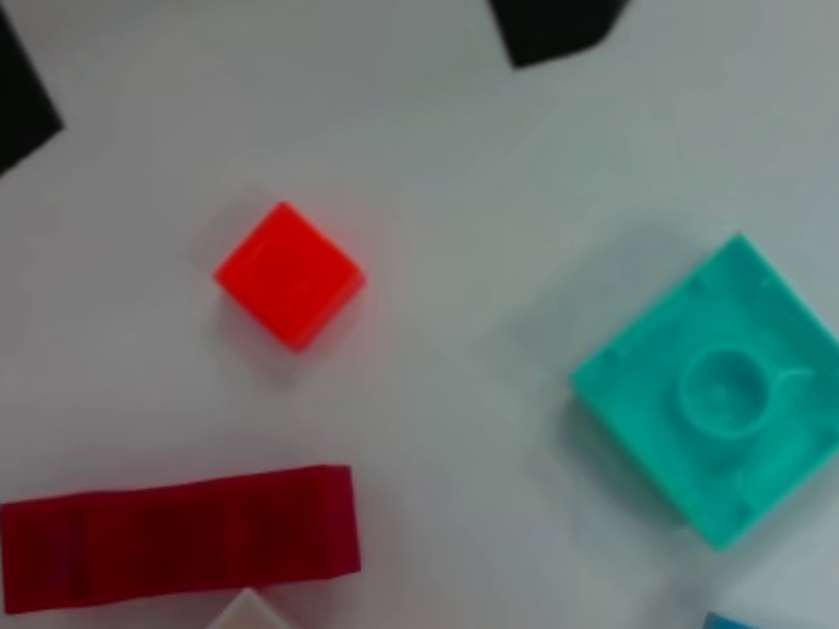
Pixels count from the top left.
**Question:** For my lab report, what is the width of the bright red block at (284, 275)?
**Answer:** 1.7 centimetres or so.

**Question:** The length of the dark red long block at (271, 528) is what?
**Answer:** It's about 4.9 centimetres long.

**Question:** What distance is the dark red long block at (271, 528) from the camera at?
**Answer:** Roughly 18.1 centimetres from the viewpoint.

**Question:** Do you know how wide the teal square block at (731, 394) is?
**Answer:** Maybe 3.1 centimetres.

